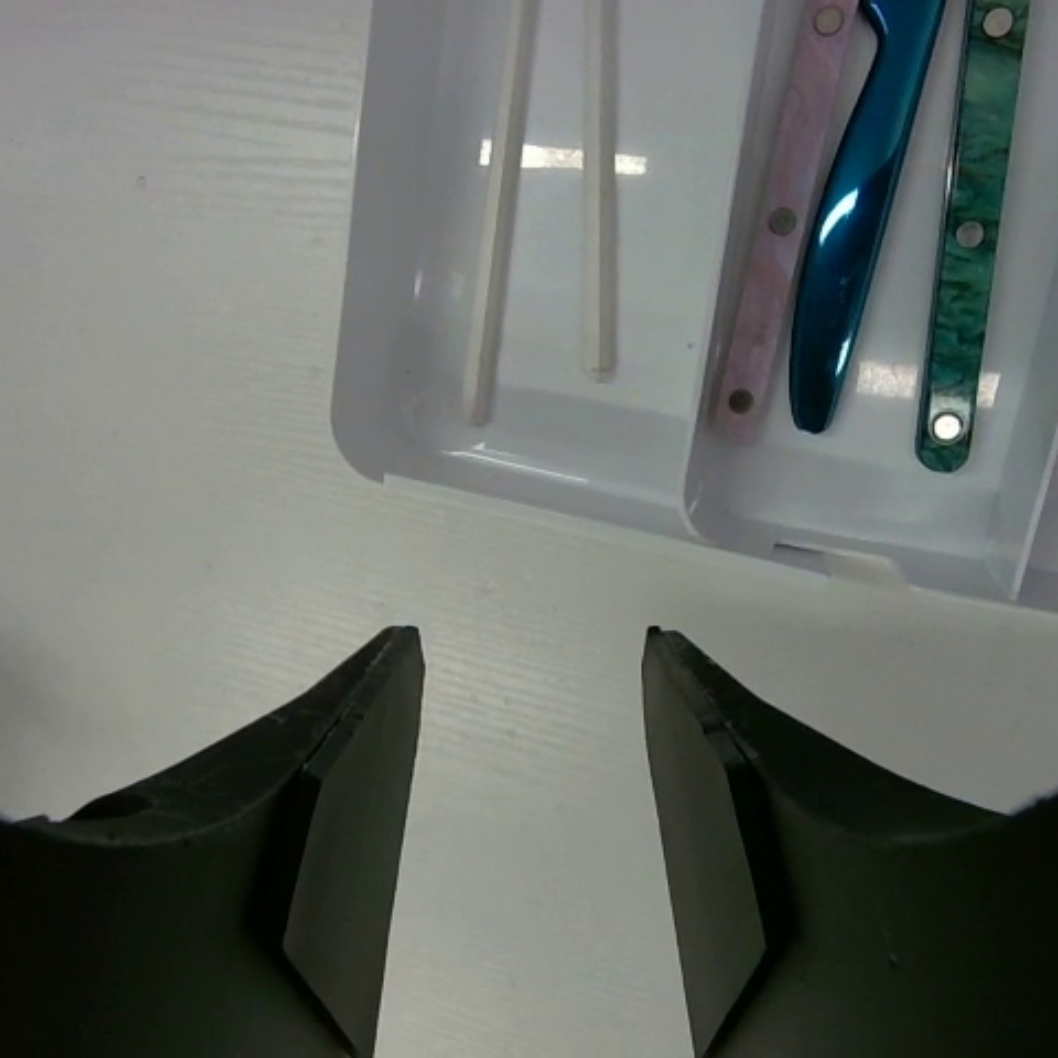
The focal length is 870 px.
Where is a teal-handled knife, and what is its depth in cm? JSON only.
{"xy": [992, 42], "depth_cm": 19.4}
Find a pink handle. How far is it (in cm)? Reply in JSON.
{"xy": [816, 67], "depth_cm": 20.7}
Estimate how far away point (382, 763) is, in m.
0.12
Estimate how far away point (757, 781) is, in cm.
8.1
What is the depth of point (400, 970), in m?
0.32
